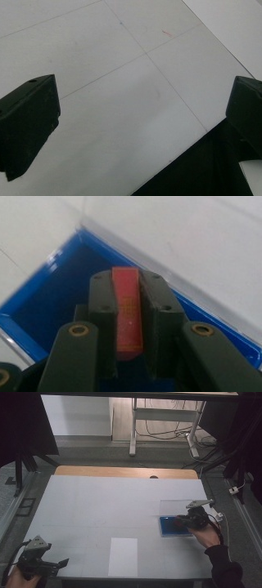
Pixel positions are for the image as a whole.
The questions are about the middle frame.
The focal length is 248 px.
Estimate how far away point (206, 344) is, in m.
0.064
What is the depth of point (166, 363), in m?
0.077
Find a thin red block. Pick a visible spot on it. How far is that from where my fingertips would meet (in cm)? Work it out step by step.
Where the fingertips would meet: at (122, 291), depth ≈ 11.2 cm
Thin red block: at (127, 312), depth ≈ 9.4 cm
Ahead = object depth − fingertip depth = 9.4 − 11.2 = -1.8 cm
Right of the fingertips ≈ 0.1 cm
Down from the fingertips ≈ 0.7 cm
Straight-line distance = √(ahead² + right² + down²) = √((-1.8)² + 0.1² + 0.7²) = 1.9 cm
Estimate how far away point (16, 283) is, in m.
0.173
